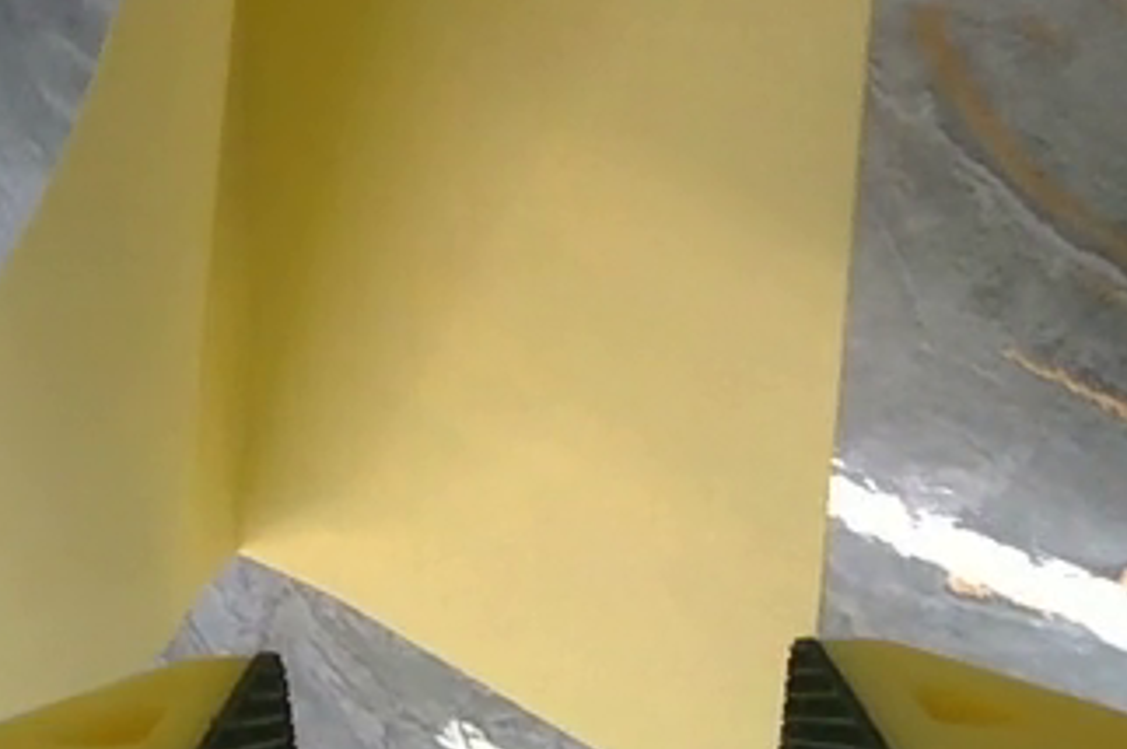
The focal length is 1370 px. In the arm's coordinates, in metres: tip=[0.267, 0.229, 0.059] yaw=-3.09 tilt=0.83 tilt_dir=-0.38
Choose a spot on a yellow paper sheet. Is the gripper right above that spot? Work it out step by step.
Yellow paper sheet: at (421, 288)
Where the gripper would land: (888, 526)
Offset right in the picture: about -0.062 m
Offset up in the picture: about 0.014 m
Picture right, in the arm's axes = (cos(yaw), sin(yaw)) = (cos(-3.09), sin(-3.09)) = (-0.999, -0.052)
Picture up, in the arm's axes = (-sin(yaw), cos(yaw)) = (0.052, -0.999)
Move = offset right * picture right + offset up * picture up = -0.062 * (-0.999, -0.052) + 0.014 * (0.052, -0.999) = (0.063, -0.011) m
Target = tip + move = (0.267, 0.229) + (0.063, -0.011) = (0.330, 0.218) m
Distance to move = sqrt(0.063^2 + (-0.011)^2) = 0.064 m
Lined up (within 0.02 m)? 0.064 >= 0.02, so no
